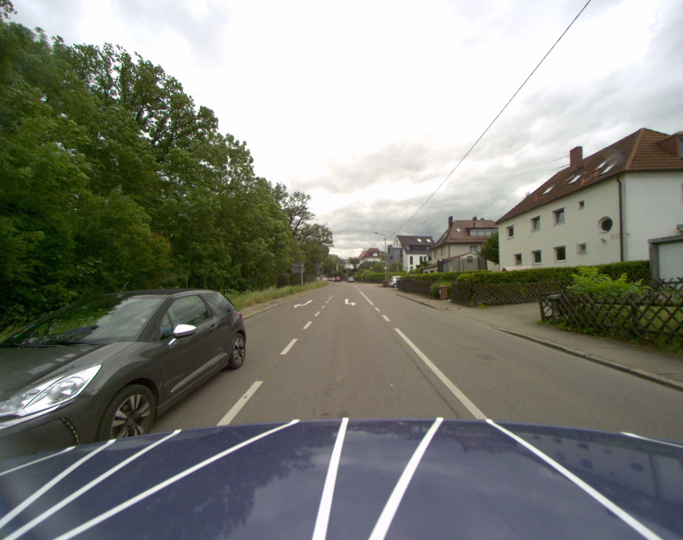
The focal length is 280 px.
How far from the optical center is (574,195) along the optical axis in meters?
19.4

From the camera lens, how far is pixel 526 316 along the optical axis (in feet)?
33.9

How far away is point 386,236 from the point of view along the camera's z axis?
41.8m

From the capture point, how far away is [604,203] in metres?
17.2

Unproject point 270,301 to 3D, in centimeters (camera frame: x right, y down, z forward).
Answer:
(-496, 222, 1973)

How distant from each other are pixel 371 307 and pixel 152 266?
36.0 ft

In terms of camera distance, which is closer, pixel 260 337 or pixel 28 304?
pixel 260 337

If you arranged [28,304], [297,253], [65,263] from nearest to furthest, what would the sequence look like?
[28,304] < [65,263] < [297,253]

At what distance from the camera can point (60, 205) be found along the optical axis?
474 inches

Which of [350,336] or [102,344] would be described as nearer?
[102,344]

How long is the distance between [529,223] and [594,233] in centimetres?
665

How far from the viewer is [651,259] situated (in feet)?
42.9

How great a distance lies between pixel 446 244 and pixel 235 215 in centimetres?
3213

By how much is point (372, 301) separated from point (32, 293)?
15877 millimetres

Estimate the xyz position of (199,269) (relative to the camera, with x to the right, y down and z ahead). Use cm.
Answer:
(-1018, -1, 2022)

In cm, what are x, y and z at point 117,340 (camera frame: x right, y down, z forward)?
(-295, 93, 371)

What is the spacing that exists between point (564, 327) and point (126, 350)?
31.3 feet

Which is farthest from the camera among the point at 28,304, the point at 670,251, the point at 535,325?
the point at 670,251

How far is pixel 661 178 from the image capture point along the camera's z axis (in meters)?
15.8

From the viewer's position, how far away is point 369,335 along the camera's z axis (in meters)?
7.92

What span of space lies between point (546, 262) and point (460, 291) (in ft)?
41.2

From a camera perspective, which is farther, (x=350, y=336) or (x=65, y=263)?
(x=65, y=263)

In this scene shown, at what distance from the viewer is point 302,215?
194 ft
